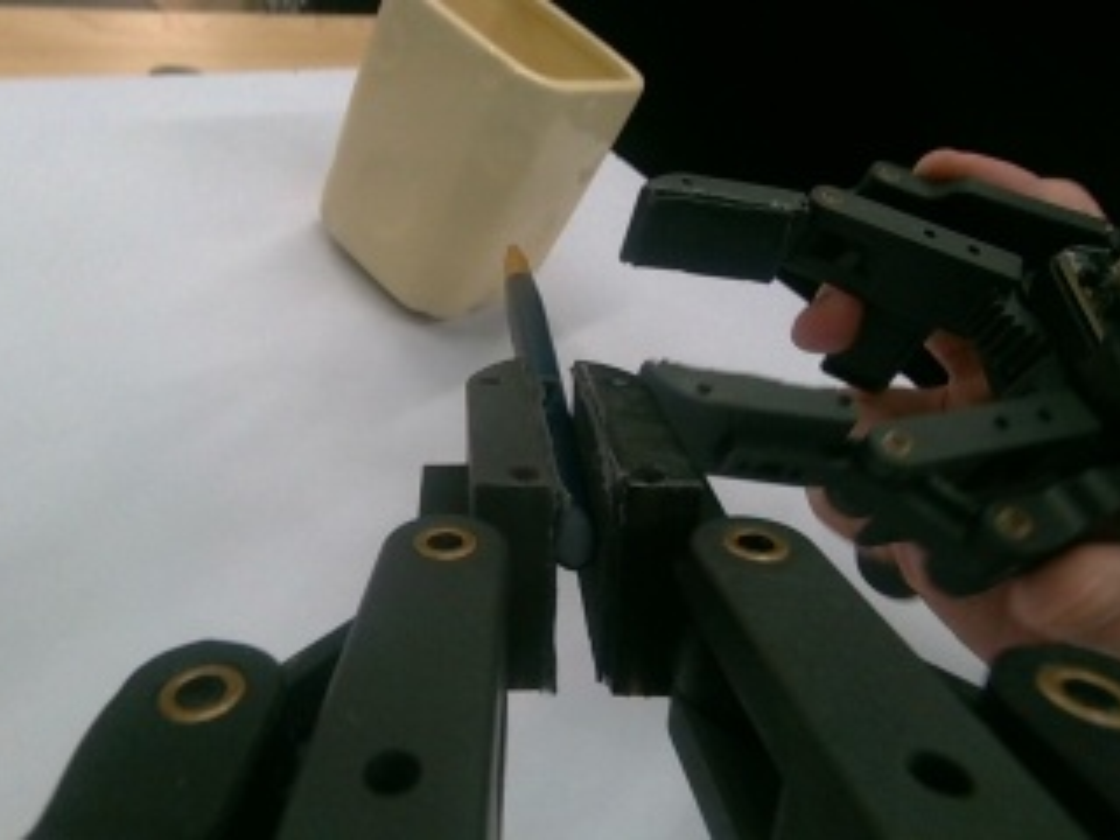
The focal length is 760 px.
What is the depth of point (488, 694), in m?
0.06
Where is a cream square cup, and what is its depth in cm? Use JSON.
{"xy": [470, 148], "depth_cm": 26.1}
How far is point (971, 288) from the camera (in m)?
0.17
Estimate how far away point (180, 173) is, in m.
0.32
